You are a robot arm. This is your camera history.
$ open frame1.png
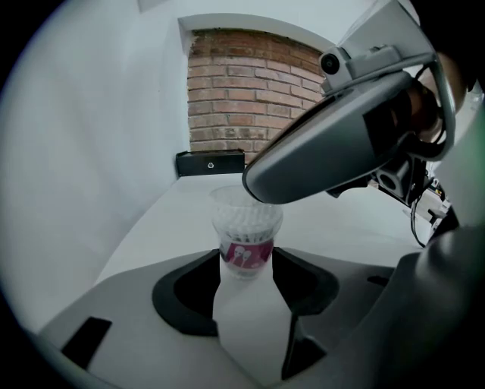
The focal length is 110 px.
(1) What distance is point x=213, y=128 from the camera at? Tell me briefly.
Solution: Maybe 0.456 m.
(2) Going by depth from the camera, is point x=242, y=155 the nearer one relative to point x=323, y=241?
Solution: No
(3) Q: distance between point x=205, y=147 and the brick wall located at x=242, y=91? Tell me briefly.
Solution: Best guess: 0.304 m.
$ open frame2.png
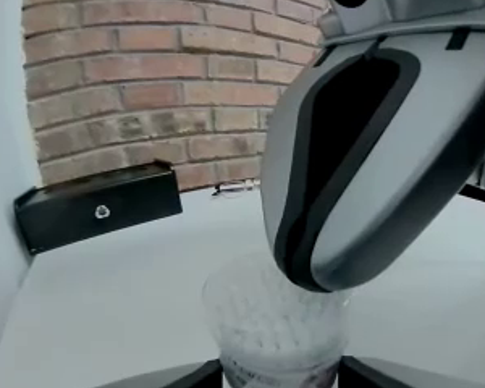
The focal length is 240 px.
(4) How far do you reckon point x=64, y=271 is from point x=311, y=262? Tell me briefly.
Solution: About 0.311 m.
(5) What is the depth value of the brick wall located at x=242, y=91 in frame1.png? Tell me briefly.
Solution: Depth: 0.403 m.
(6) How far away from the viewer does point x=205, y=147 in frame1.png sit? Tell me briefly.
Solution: Close to 0.485 m.
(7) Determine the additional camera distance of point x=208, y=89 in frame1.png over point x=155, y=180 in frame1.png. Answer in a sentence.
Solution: Depth difference is 0.109 m.
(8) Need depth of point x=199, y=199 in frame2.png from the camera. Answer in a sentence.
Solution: I'd say 0.473 m.
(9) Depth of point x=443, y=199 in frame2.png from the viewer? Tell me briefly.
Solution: Maybe 0.057 m.
